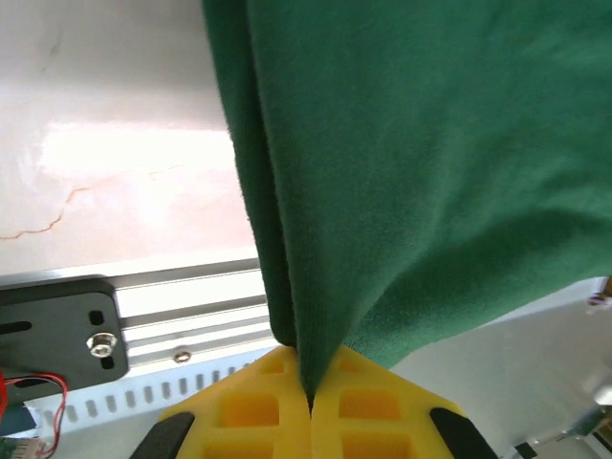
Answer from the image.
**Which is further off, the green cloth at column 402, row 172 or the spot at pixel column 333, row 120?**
the green cloth at column 402, row 172

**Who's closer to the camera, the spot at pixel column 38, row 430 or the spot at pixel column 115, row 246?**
the spot at pixel column 115, row 246

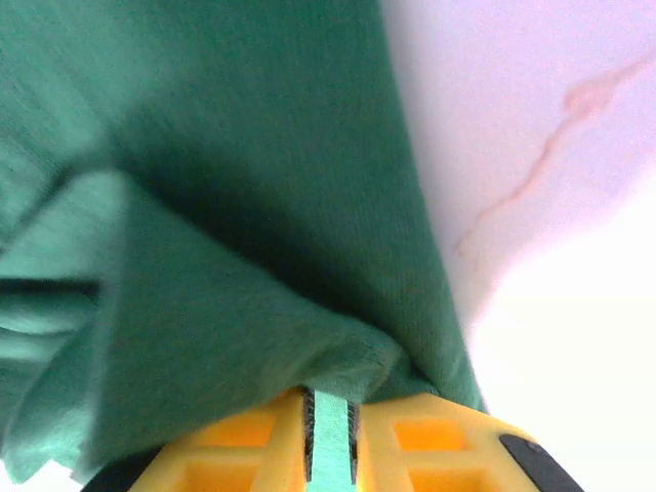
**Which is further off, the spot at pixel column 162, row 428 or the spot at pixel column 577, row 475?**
the spot at pixel column 577, row 475

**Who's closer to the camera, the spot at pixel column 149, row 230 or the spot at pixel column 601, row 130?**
the spot at pixel column 601, row 130

